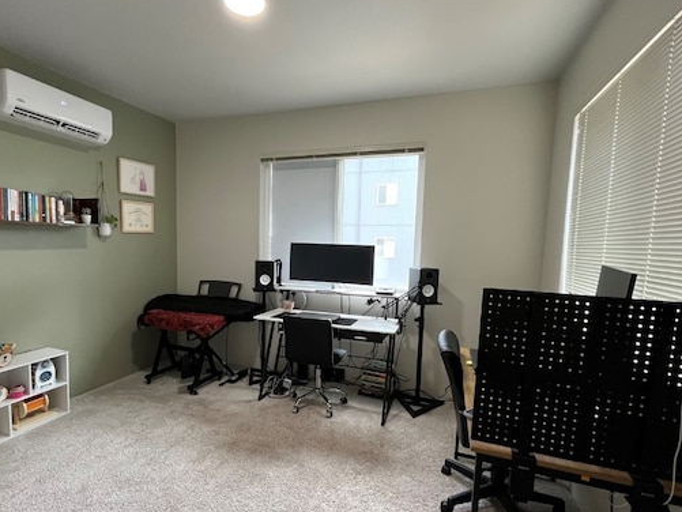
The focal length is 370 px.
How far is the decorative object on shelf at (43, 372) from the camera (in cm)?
279.3
